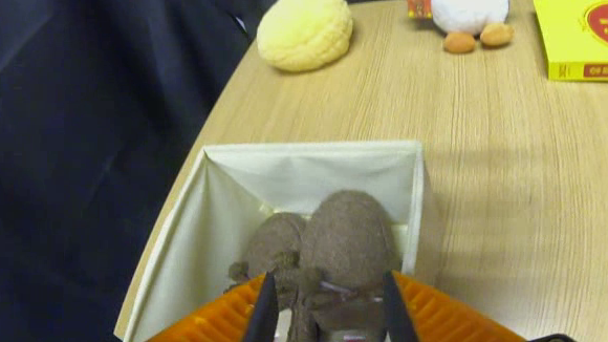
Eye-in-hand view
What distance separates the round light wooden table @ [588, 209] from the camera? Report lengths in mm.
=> 268 mm from the camera.
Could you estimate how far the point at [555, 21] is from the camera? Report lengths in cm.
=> 35 cm, roughly.
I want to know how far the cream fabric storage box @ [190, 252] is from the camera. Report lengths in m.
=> It's about 0.30 m away.
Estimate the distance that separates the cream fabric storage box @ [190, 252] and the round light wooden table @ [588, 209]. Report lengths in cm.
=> They're about 40 cm apart.
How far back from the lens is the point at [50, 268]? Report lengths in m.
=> It's about 0.63 m away.
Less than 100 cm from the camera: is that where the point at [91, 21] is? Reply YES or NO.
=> YES
